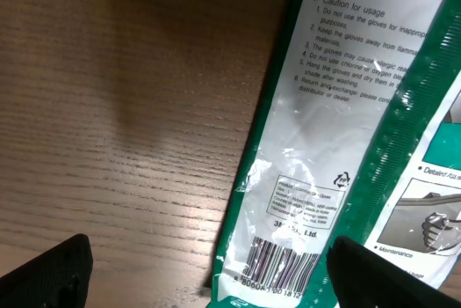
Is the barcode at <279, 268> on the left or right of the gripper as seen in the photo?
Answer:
Right.
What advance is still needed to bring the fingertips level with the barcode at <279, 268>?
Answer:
3.8 cm.
